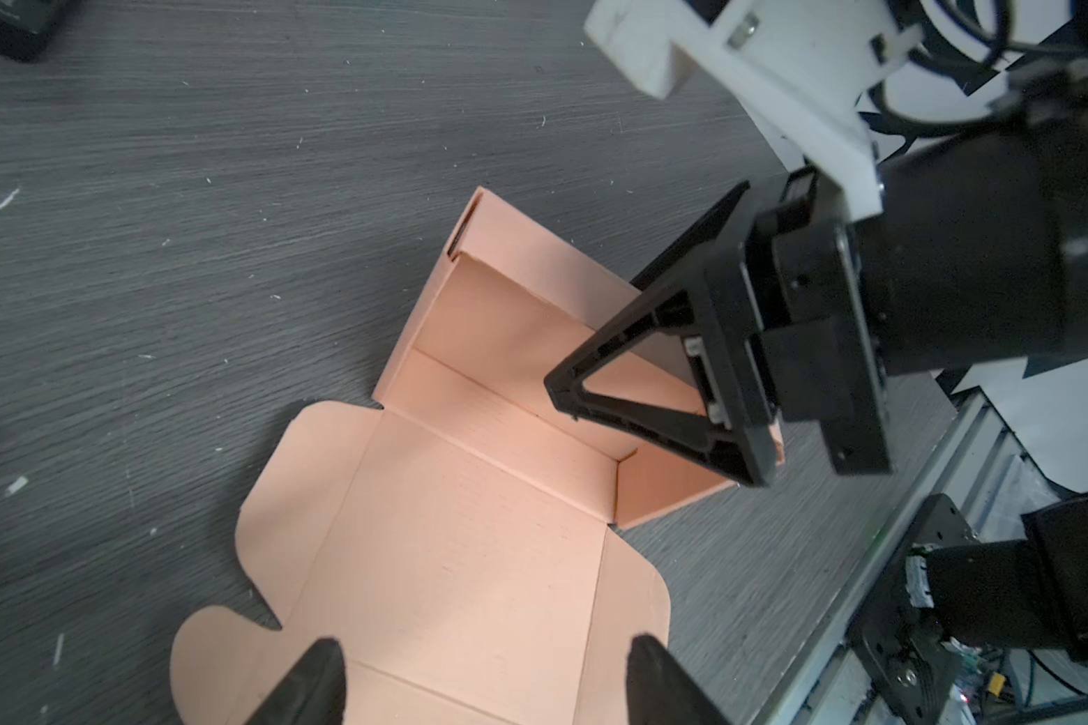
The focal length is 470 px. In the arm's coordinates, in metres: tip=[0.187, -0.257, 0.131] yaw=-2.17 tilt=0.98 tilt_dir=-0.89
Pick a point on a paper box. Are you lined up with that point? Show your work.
Paper box: pixel (429, 542)
Where the gripper would land if it went straight down: (362, 658)
Offset right in the picture: about 0.026 m
Offset up in the picture: about 0.046 m
Picture right, in the arm's axes = (cos(yaw), sin(yaw)) = (cos(-2.17), sin(-2.17)) = (-0.564, -0.826)
Picture up, in the arm's axes = (-sin(yaw), cos(yaw)) = (0.826, -0.564)
Move = offset right * picture right + offset up * picture up = 0.026 * (-0.564, -0.826) + 0.046 * (0.826, -0.564) = (0.023, -0.047) m
New position = tip + move = (0.187, -0.257) + (0.023, -0.047) = (0.210, -0.304) m
Length of the move = sqrt(0.023^2 + (-0.047)^2) = 0.052 m
Lined up (within 0.02 m)? 0.052 >= 0.02, so no
